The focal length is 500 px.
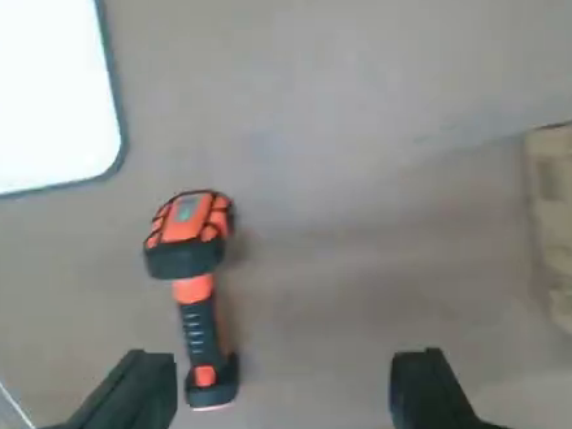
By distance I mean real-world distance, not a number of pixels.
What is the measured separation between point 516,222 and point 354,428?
0.275 metres

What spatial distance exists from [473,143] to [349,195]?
0.137m

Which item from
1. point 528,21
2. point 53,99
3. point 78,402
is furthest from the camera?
point 78,402

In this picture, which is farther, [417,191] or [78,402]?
[78,402]

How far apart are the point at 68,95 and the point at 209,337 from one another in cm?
27.8

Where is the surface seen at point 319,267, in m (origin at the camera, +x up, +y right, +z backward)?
(-0.054, 0.035, -0.517)

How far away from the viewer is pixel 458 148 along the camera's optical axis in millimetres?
496

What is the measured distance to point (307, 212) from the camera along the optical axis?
0.512m

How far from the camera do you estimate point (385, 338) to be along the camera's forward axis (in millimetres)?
521

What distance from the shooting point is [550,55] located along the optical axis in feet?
1.577

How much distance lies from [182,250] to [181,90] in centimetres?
17.5

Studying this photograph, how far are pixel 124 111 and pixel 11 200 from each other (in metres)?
0.149

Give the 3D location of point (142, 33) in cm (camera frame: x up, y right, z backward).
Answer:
(18.0, -14.2, -50.2)

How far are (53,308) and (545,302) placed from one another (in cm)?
51.1

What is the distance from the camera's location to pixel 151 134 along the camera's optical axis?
1.680ft

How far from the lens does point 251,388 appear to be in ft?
1.756

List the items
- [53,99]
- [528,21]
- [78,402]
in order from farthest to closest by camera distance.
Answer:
[78,402]
[53,99]
[528,21]

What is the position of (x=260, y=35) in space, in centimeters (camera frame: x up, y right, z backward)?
(17.7, -2.5, -49.5)

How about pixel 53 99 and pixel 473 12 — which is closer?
pixel 473 12

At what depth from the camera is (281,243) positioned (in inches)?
20.33

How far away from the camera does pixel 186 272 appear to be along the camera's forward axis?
0.427 m

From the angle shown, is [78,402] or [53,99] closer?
[53,99]

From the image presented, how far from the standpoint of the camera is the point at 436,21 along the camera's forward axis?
1.588ft
